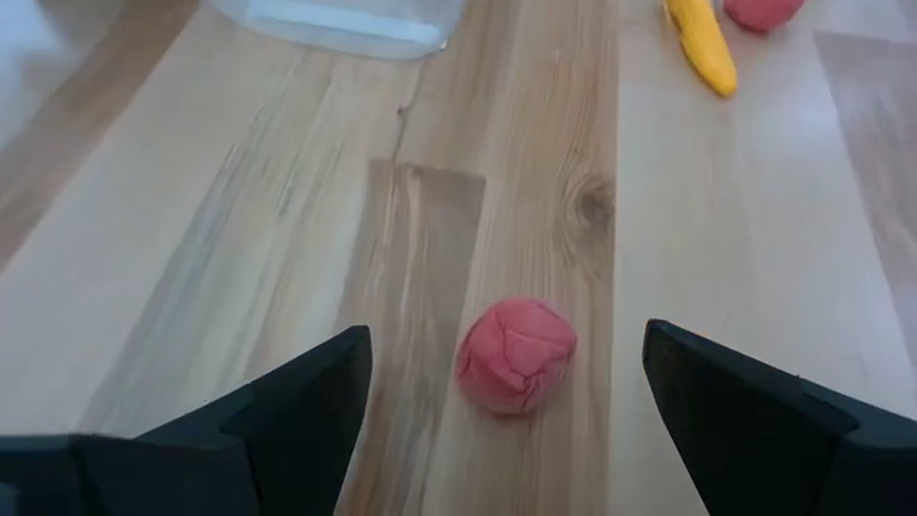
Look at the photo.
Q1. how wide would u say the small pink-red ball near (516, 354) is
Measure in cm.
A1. 2.3 centimeters

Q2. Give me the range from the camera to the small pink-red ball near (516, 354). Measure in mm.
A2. 106 millimeters

